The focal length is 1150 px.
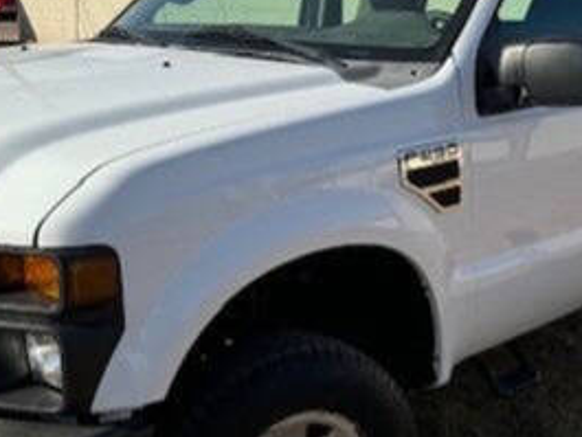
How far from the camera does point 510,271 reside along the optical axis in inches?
139

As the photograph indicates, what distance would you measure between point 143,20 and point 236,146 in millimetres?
1608

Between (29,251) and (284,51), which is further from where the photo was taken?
(284,51)

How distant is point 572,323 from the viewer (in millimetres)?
5373

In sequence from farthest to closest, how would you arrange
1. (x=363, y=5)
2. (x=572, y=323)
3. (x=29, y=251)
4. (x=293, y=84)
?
(x=572, y=323) → (x=363, y=5) → (x=293, y=84) → (x=29, y=251)

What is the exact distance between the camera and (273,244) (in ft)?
9.03

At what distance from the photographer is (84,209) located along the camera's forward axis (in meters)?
2.44

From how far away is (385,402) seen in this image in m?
3.03

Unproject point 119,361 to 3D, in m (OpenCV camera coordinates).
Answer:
(-0.37, 0.31, 2.51)

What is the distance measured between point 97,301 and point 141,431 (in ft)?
1.04

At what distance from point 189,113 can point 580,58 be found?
1.10 metres

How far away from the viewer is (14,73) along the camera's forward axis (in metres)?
3.49

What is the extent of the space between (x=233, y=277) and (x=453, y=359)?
103 centimetres

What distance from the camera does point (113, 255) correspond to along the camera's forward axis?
2472 millimetres

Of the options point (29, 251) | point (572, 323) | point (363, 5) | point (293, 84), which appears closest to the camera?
point (29, 251)

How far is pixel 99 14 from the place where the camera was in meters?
21.6

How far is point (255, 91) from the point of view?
3.10 m

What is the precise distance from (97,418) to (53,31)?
71.2 feet

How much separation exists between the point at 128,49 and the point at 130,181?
145 cm

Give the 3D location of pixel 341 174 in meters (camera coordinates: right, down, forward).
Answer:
(0.13, -0.11, 2.93)

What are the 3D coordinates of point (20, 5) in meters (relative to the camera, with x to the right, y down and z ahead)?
(-5.61, -4.45, 24.39)

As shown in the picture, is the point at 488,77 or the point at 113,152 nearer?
the point at 113,152

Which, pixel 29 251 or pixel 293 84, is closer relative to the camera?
pixel 29 251
